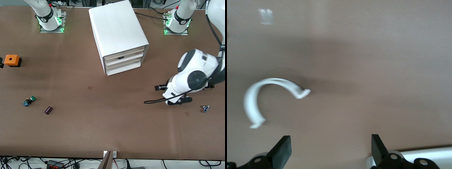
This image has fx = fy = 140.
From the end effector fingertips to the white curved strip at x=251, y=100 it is 30.7 centimeters.
